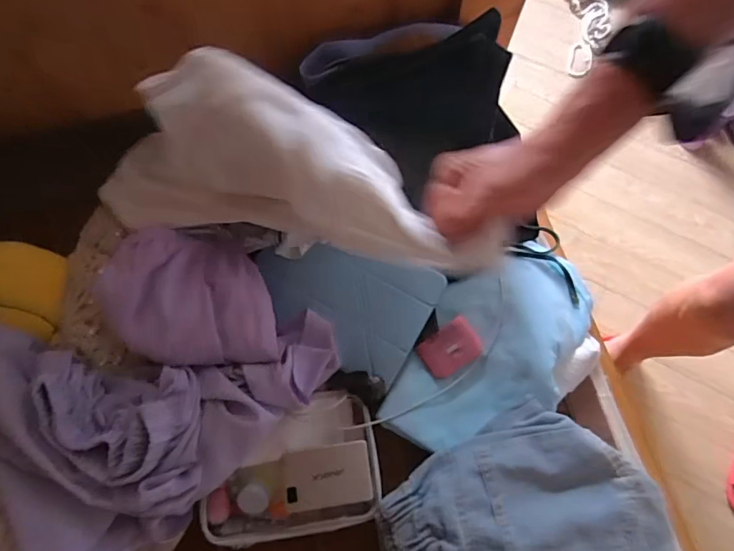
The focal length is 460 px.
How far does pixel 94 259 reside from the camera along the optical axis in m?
0.62

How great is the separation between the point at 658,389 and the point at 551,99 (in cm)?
80.6

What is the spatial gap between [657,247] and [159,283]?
3.694ft

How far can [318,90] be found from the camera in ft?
2.03

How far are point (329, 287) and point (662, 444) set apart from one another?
88.3cm

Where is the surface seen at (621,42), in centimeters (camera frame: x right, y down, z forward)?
(18.0, -16.5, 32.6)

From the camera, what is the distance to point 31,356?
56.0 cm

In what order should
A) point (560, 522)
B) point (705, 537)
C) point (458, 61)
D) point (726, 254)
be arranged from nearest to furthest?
point (560, 522) → point (458, 61) → point (705, 537) → point (726, 254)

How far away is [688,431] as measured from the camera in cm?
101.9

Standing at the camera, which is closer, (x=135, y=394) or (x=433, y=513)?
(x=433, y=513)

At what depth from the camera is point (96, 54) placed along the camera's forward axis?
586 millimetres

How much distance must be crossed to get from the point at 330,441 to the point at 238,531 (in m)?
0.15

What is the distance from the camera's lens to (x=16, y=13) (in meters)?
0.51

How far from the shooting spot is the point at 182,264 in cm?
58.0

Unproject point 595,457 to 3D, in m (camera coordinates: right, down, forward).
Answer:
(0.254, 0.202, 0.517)

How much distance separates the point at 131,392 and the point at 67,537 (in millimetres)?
166

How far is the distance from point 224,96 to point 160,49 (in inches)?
10.19

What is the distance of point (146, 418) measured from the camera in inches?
21.08

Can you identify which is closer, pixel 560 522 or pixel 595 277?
pixel 560 522

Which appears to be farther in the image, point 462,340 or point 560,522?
point 462,340

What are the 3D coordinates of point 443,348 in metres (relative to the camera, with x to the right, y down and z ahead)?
(0.101, 0.095, 0.612)

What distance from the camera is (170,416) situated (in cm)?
54.5

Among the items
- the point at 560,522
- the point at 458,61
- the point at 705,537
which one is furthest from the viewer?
the point at 705,537
